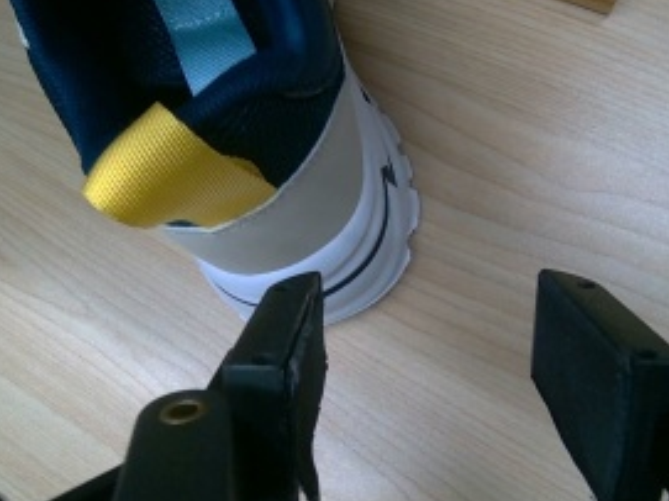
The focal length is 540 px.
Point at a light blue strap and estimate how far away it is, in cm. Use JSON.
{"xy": [196, 33], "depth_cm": 14.8}
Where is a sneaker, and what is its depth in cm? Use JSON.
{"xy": [233, 132], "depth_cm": 10.2}
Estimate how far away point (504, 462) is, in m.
0.174
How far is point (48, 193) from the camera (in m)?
0.219
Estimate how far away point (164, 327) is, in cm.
20.1
